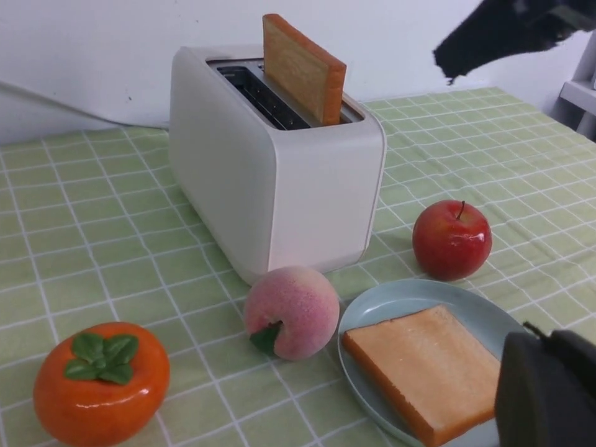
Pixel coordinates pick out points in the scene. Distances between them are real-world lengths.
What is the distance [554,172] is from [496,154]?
0.085m

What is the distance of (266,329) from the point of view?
1.419 ft

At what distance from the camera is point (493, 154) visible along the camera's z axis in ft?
2.713

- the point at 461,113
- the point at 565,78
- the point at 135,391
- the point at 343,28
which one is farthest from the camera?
the point at 565,78

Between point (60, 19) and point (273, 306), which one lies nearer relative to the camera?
point (273, 306)

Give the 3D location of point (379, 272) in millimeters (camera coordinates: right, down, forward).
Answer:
(82, 50, 561)

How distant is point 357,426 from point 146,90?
518 mm

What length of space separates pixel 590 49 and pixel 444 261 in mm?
904

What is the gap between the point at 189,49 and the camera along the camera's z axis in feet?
1.764

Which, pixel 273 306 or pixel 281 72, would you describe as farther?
pixel 281 72

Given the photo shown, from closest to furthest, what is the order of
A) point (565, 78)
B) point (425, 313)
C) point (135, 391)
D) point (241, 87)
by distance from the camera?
1. point (135, 391)
2. point (425, 313)
3. point (241, 87)
4. point (565, 78)

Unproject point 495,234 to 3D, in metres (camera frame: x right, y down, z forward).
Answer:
(0.232, 0.013, 0.650)

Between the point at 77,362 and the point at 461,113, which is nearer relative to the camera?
the point at 77,362

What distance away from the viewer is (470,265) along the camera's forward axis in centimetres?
53.5

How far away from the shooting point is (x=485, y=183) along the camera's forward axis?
750 millimetres

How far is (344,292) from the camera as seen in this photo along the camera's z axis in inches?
20.78

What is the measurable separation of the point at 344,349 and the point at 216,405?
4.37 inches

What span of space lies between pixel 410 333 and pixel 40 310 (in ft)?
0.996

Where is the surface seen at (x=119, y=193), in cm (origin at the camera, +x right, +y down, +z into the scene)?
(-19.2, -3.2, 61.6)

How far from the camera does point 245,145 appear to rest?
17.25 inches

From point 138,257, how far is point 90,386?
0.645 feet

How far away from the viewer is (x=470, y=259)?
53.0 cm

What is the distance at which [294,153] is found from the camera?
1.383ft
